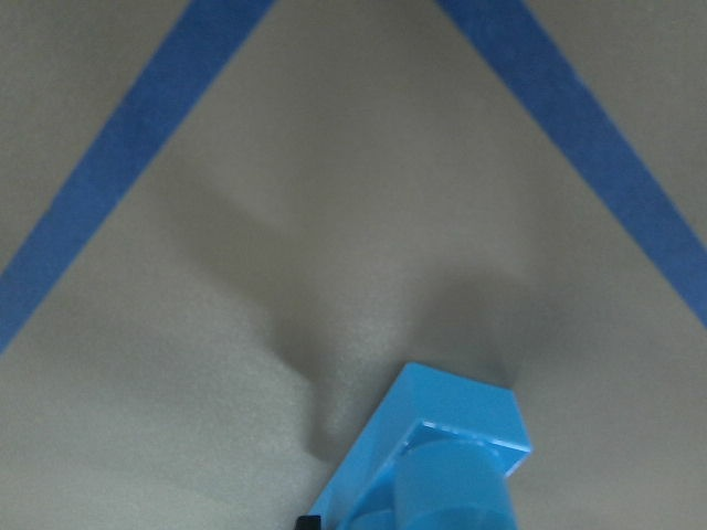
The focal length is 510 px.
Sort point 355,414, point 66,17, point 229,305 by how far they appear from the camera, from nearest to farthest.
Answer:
point 66,17 → point 229,305 → point 355,414

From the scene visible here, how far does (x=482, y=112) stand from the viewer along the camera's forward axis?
0.098m

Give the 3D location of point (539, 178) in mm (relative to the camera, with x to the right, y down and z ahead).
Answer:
(38, -19, 106)

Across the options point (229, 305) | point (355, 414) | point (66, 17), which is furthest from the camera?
point (355, 414)

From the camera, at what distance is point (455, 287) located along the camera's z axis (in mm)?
122

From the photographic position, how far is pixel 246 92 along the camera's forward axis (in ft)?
0.312

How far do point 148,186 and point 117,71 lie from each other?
2.3 centimetres

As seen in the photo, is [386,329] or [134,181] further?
[386,329]

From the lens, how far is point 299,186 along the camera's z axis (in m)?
0.106

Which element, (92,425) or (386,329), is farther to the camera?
(92,425)

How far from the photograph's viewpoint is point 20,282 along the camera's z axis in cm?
12.0

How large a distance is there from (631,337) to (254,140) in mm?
106

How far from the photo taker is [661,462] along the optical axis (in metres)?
0.166

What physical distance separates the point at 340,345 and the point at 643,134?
0.082 metres

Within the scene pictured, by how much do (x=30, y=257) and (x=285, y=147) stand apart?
6.5cm

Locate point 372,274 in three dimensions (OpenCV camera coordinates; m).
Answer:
(0.004, 0.001, 0.120)

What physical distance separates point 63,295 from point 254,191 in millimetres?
56

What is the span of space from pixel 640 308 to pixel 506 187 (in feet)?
0.169

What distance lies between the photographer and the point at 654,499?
17.9 cm

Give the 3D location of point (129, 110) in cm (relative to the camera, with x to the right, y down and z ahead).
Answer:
(-4.2, -3.0, 9.7)

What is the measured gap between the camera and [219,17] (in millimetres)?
88

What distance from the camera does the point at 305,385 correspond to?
0.466 ft

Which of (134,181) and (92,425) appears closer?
(134,181)
